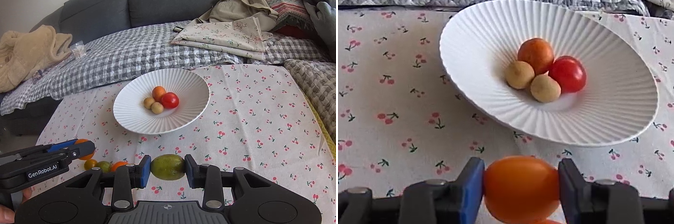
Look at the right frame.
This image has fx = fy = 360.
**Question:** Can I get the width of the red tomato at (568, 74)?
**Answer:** 1.6 inches, roughly.

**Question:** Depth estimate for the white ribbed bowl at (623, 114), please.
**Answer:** Somewhere near 12.5 inches.

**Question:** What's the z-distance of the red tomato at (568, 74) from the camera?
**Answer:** Roughly 13.6 inches.

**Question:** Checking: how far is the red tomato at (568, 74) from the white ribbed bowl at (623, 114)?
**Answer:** About 2.6 inches.

